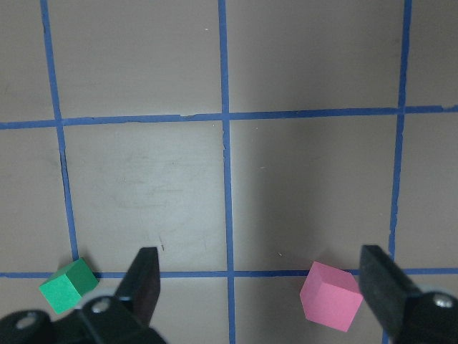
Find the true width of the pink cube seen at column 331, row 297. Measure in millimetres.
~82 millimetres

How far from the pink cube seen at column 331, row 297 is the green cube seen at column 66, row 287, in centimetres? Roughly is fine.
~37 centimetres

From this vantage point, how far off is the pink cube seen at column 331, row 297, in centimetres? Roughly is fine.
~44 centimetres

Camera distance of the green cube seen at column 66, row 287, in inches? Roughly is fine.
~18 inches

